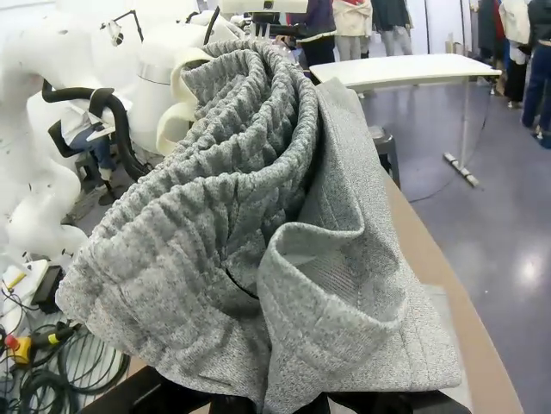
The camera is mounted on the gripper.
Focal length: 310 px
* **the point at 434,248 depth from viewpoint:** 21 inches
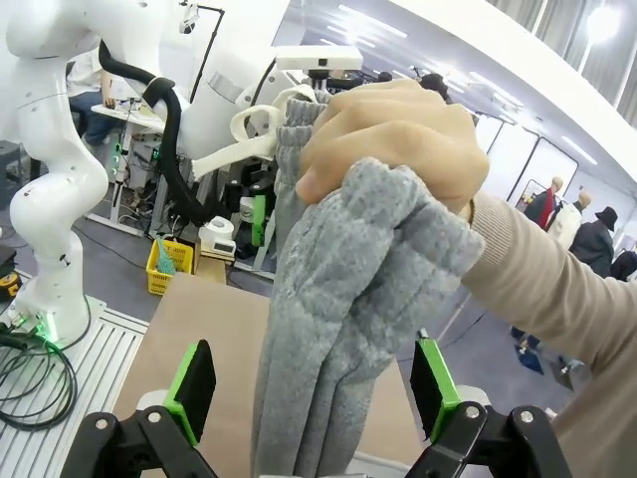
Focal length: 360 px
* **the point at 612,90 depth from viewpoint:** 139 inches
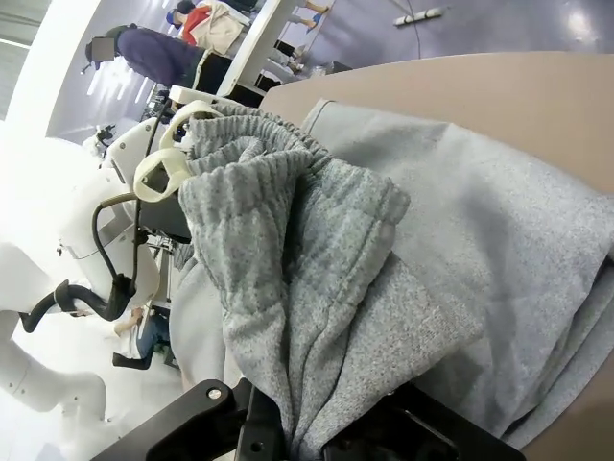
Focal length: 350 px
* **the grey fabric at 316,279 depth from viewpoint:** 4 inches
